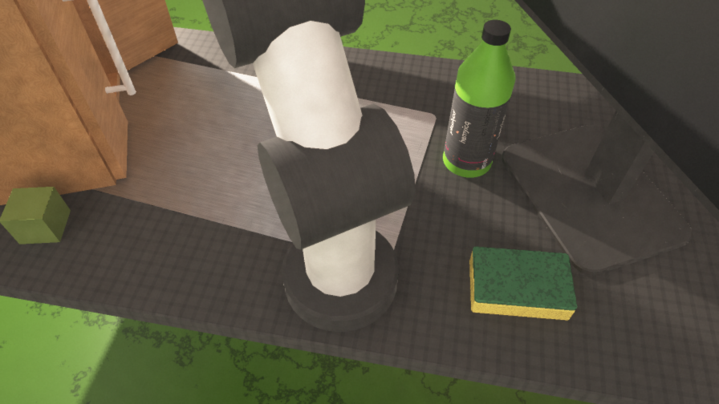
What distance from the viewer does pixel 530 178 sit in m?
0.738

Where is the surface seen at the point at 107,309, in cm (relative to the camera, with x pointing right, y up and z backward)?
(-29.6, -12.6, -64.1)

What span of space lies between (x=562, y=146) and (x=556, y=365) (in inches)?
12.78

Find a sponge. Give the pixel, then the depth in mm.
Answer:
[521,283], 617 mm

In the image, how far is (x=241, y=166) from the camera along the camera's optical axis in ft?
2.508

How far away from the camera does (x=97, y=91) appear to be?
69.1 centimetres

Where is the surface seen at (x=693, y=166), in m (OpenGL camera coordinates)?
(0.336, 0.036, -0.550)

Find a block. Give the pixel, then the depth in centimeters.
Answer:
(35, 215), 65.2 centimeters

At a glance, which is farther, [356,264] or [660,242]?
[660,242]

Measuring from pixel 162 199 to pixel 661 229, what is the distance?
0.644 meters

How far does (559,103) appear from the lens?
844 mm

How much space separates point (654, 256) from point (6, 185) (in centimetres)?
81.9

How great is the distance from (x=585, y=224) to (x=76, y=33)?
665 mm

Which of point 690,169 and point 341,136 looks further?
point 690,169

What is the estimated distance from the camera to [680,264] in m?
0.666

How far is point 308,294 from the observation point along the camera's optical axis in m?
0.602

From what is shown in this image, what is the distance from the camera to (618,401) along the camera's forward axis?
0.576 meters

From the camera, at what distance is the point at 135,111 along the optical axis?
833 mm

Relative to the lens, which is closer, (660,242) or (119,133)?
(660,242)

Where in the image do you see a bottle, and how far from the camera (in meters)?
[480,103], 0.648 meters
